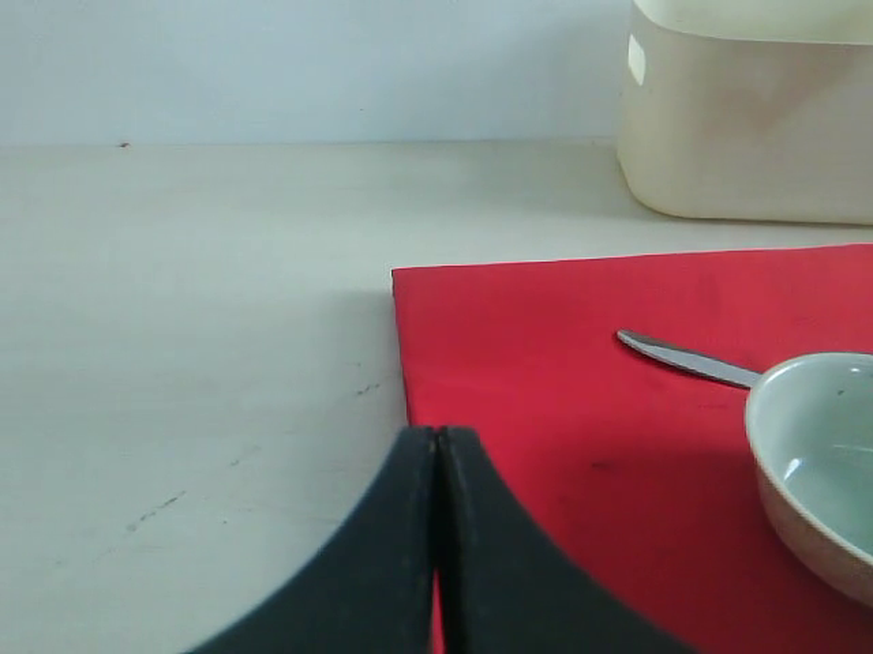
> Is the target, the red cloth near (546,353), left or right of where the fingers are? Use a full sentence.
With respect to the fingers, the red cloth near (546,353) is located on the right.
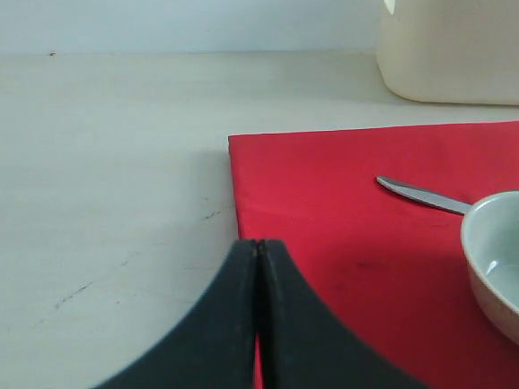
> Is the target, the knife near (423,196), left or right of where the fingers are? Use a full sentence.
With respect to the fingers, the knife near (423,196) is located on the right.
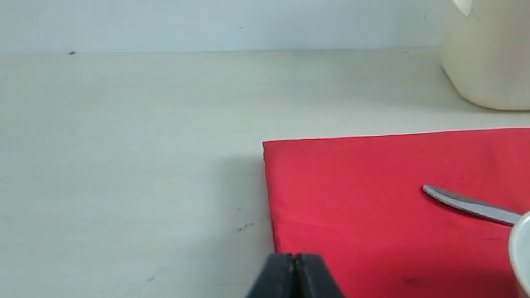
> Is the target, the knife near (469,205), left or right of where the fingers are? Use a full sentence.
With respect to the fingers, the knife near (469,205) is located on the right.
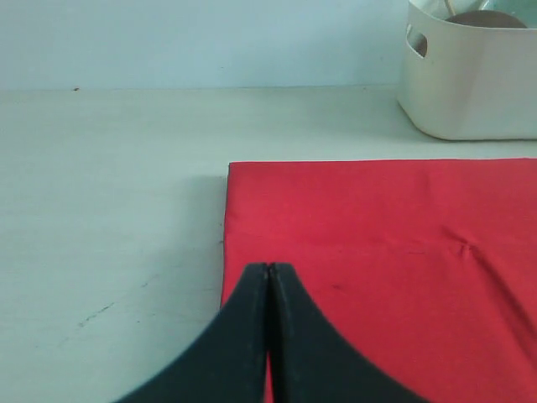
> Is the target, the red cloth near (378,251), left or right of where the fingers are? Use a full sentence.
With respect to the fingers, the red cloth near (378,251) is located on the right.
